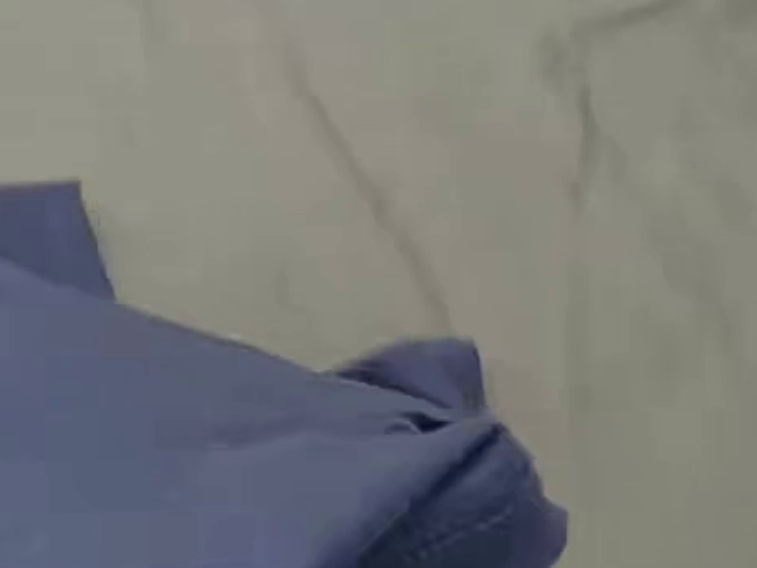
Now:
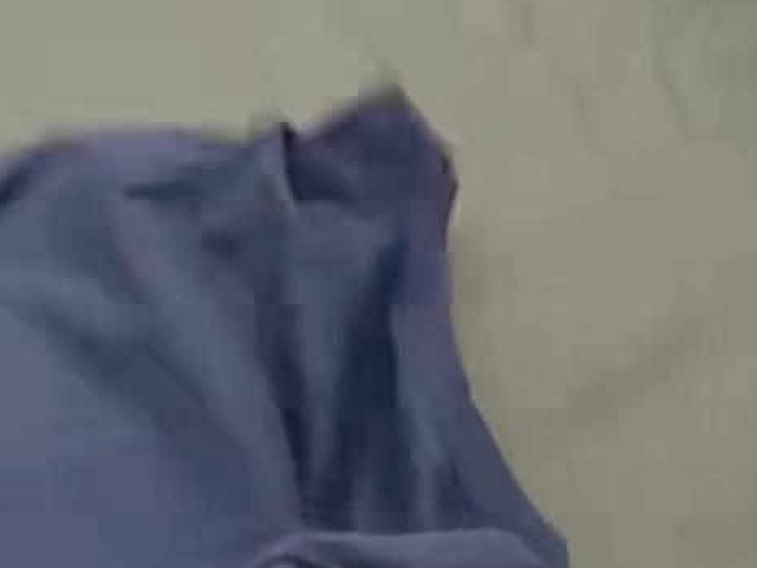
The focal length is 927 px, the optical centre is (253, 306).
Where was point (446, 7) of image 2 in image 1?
[464, 104]
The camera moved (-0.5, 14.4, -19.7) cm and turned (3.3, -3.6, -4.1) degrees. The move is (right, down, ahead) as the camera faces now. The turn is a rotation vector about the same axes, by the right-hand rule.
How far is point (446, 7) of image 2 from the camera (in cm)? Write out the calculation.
Match in image 1: (464, 104)
Lens distortion: too large to triangulate
Estimated depth ≈ 60.7 cm
